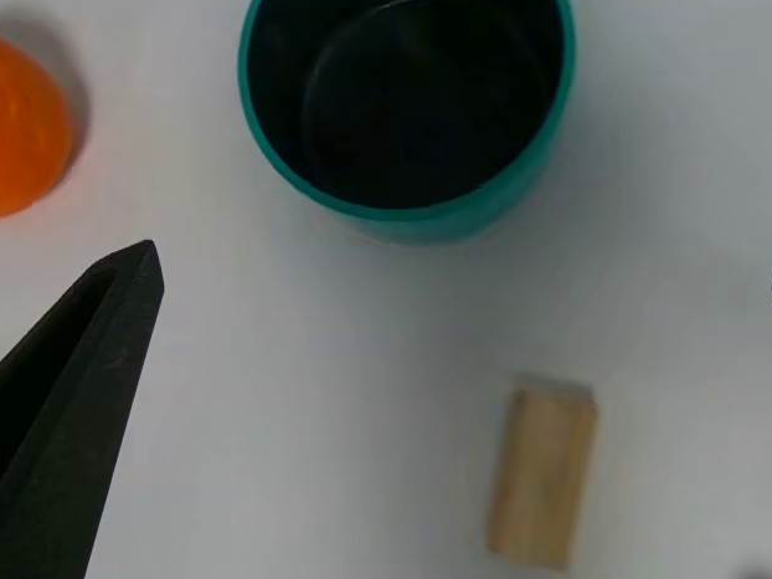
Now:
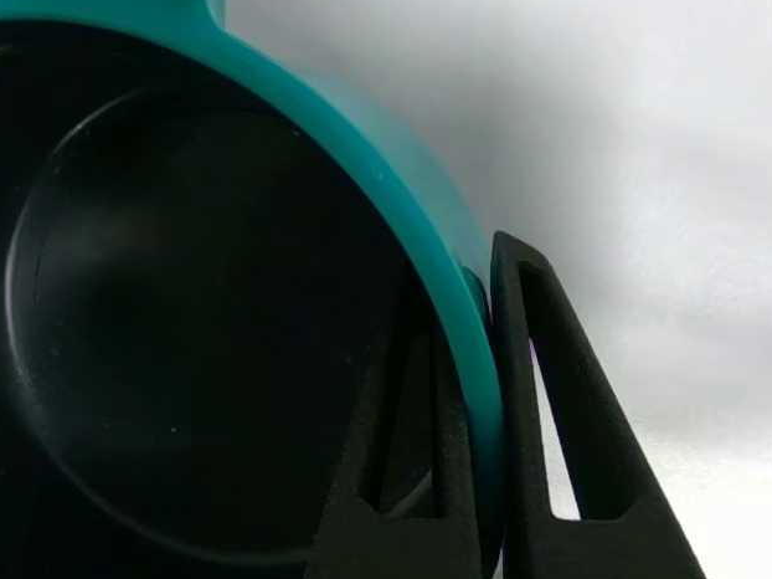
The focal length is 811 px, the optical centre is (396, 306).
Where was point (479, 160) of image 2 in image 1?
[601, 179]
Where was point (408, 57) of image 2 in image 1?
[580, 111]
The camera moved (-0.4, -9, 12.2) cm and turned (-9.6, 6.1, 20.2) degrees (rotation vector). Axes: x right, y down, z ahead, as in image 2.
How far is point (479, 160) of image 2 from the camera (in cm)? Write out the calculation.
Same point in image 1: (601, 179)
Lens distortion: small
Corrected for the turn = (601, 179) rotated by (9.6, -6.1, -20.2) degrees = (438, -10)
Parallax in y = -10 - 160 = -170 px
Pixels from centre = -10 - 306 = -316 px
Depth = (focal length * move down - pixels from centre * move ahead) / parallax = (811 * (-9) - (-316) * 12.2) / (-170) = (-7299 - (-3855.2)) / (-170) = -3443.8 / (-170) = 20.3 cm
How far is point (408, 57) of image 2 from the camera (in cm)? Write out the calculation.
Same point in image 1: (580, 111)
Lens distortion: small
Corrected for the turn = (580, 111) rotated by (9.6, -6.1, -20.2) degrees = (395, -74)
Parallax in y = -74 - 57 = -131 px
Pixels from centre = -74 - 306 = -380 px
Depth = (focal length * move down - pixels from centre * move ahead) / parallax = (811 * (-9) - (-380) * 12.2) / (-131) = (-7299 - (-4636)) / (-131) = -2663 / (-131) = 20.3 cm
